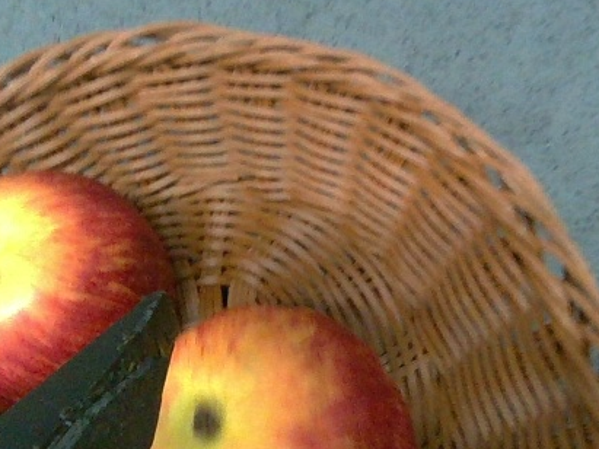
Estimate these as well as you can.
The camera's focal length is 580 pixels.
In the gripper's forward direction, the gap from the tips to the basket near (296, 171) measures 112 millimetres.
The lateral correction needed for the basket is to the left.
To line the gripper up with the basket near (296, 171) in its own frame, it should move 31 millimetres to the left and 37 millimetres down.
